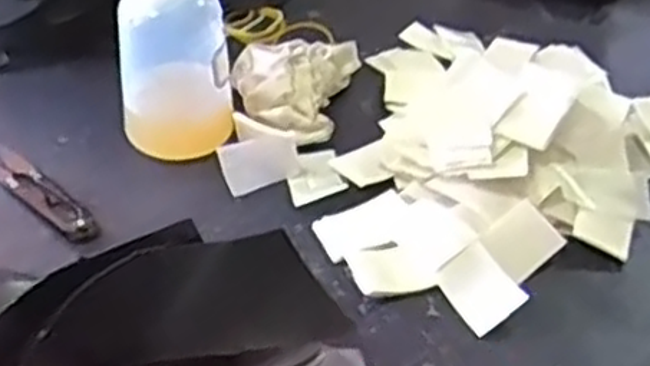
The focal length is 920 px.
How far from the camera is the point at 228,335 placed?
0.398m

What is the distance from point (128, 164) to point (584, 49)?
1.095 ft

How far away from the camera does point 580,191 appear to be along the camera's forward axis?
0.493 metres

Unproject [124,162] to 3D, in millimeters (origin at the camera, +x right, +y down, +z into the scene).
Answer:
(-118, -12, 539)

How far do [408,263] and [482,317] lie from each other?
1.87 inches

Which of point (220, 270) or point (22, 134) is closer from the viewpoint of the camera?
point (220, 270)

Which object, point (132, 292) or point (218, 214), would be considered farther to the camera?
point (218, 214)

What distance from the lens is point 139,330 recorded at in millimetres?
385

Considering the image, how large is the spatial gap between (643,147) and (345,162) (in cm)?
18.1

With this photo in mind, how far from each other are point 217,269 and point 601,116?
24.8 centimetres

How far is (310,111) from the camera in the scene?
1.802 feet

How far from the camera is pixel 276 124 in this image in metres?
0.545

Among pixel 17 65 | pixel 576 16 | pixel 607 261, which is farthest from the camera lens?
pixel 576 16

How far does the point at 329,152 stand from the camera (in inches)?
21.62

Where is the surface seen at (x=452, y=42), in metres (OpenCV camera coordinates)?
(0.088, -0.096, 0.637)

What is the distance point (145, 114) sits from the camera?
1.720 feet

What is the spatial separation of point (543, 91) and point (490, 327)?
0.143 metres

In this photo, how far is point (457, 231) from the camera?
485mm

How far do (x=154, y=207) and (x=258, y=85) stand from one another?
0.102m

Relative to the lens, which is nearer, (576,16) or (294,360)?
(294,360)

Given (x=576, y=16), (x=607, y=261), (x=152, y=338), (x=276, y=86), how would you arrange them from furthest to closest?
(x=576, y=16), (x=276, y=86), (x=607, y=261), (x=152, y=338)

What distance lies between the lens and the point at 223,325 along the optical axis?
1.311ft

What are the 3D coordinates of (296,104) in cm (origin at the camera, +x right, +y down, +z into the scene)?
(-1.7, -4.7, 54.8)
